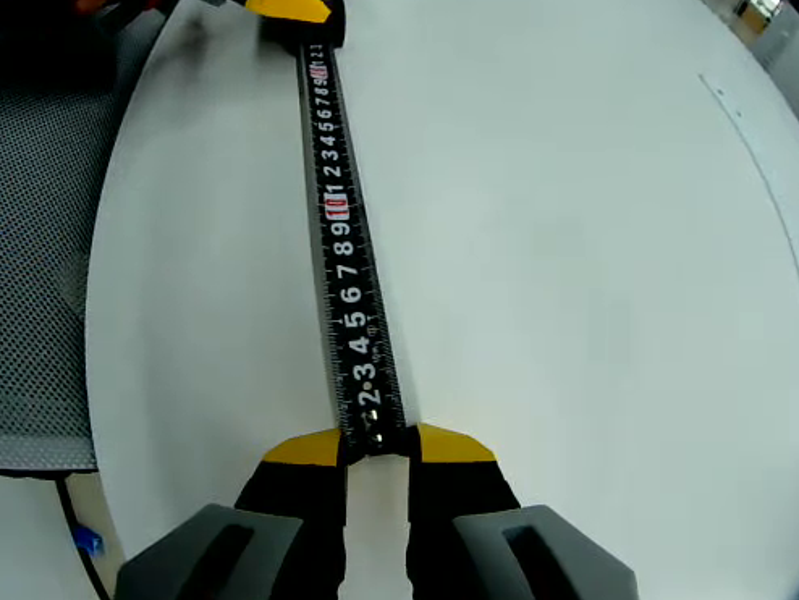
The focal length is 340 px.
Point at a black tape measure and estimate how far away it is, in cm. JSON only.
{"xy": [359, 348], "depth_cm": 11.8}
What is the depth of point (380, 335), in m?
0.121
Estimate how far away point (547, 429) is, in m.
0.123
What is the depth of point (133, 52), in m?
0.237
